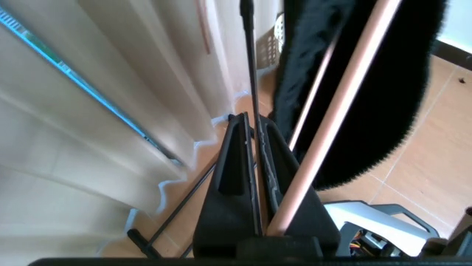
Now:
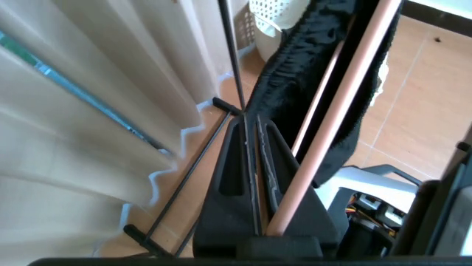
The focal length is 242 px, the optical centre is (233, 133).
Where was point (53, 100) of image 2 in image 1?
[81, 108]
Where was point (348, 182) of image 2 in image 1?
[354, 218]
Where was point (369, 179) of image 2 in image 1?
[377, 217]
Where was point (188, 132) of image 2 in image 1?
[201, 145]
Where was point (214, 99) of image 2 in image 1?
[230, 115]
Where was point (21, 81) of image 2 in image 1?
[57, 91]
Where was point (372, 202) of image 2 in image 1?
[378, 240]
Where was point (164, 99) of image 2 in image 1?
[182, 113]
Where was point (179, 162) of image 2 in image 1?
[189, 174]
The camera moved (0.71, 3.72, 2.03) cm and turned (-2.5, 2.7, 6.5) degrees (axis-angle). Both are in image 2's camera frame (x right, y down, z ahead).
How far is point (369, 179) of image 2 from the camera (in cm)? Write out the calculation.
Match in image 1: (377, 217)
Lens distortion: small
Corrected for the turn = (377, 217) rotated by (2.5, -2.7, -6.5) degrees = (368, 188)
Parallax in y = 188 - 179 = 9 px, too small to triangulate
Depth by eye ~ 87.1 cm
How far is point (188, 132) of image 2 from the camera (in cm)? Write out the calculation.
Match in image 1: (201, 145)
Lens distortion: small
Corrected for the turn = (201, 145) rotated by (2.5, -2.7, -6.5) degrees = (190, 139)
Parallax in y = 139 - 132 = 7 px, too small to triangulate
Depth by eye ~ 130.1 cm
